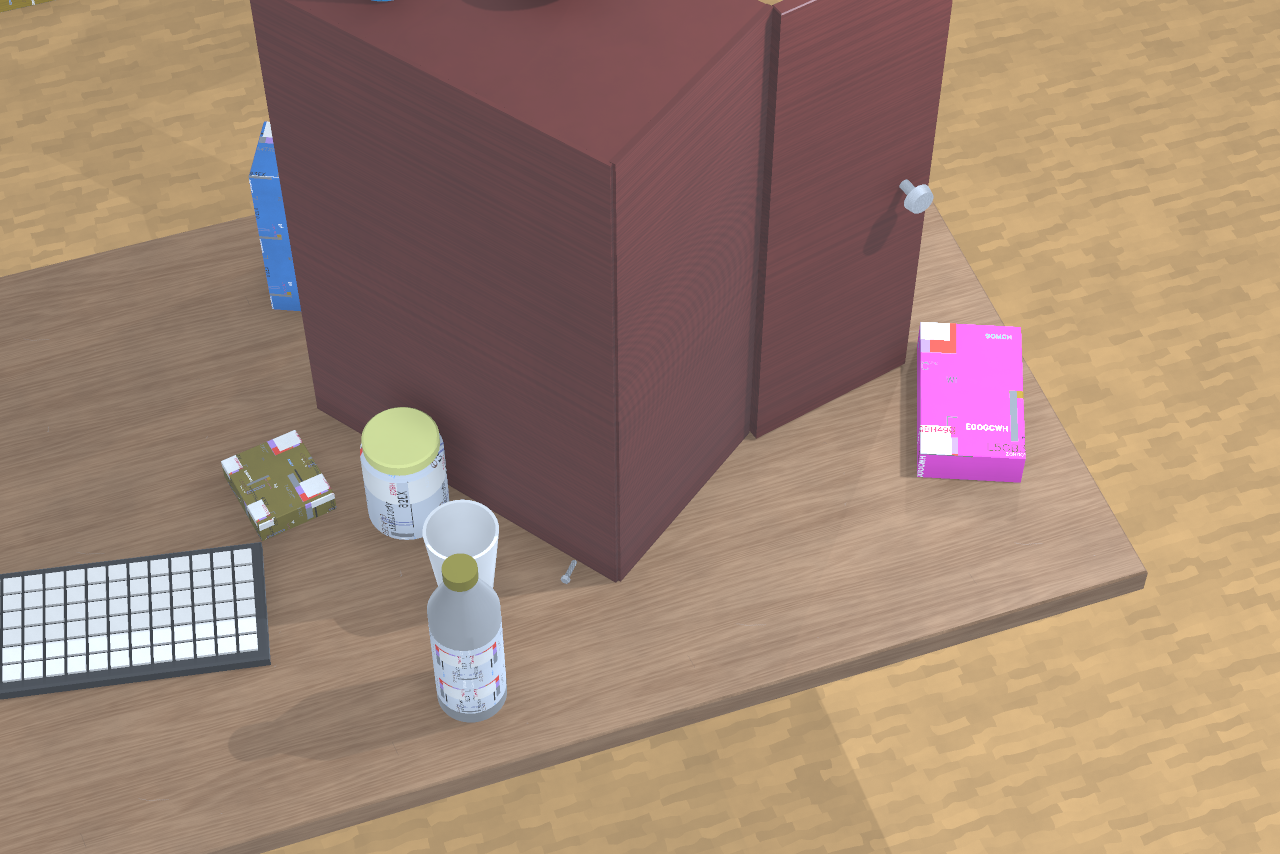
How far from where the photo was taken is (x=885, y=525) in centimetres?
229.4

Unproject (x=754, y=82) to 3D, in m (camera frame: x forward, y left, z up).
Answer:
(1.975, -0.092, 0.277)

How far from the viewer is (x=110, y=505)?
7.576ft

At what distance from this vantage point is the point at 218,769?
2132 mm

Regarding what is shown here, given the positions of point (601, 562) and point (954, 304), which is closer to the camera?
point (601, 562)

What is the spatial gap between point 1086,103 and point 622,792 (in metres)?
1.332

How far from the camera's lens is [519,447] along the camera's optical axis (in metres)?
2.193

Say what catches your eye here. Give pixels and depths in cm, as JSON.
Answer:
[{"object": "cup", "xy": [462, 536], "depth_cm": 222.4}]

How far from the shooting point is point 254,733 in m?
2.155

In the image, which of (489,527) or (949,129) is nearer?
(489,527)

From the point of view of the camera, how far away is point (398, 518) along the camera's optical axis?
7.386 feet

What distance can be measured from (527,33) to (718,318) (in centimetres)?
35.4

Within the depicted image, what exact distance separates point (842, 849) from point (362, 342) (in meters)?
0.950

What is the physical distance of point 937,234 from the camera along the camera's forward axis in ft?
8.280

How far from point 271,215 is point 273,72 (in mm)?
345

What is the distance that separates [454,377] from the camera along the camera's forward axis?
2.179 metres

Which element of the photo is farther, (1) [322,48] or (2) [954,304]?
(2) [954,304]

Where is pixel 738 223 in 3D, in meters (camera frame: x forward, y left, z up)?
(2.088, -0.084, 0.173)
